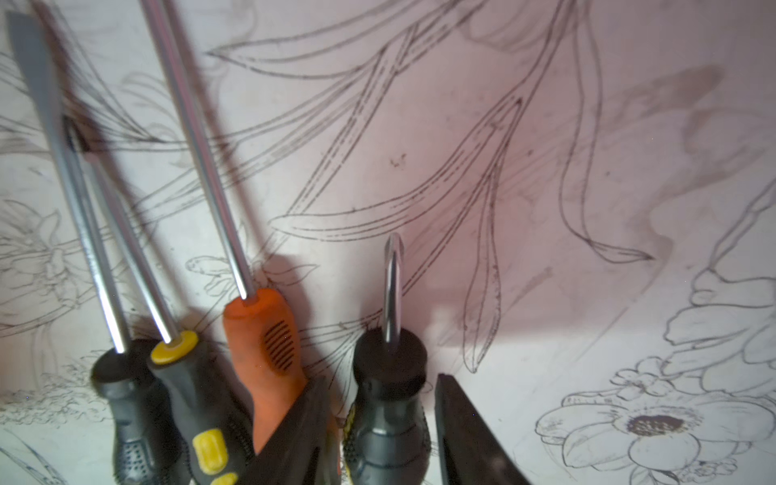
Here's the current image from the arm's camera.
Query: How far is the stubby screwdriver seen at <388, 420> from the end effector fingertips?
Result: about 0.008 m
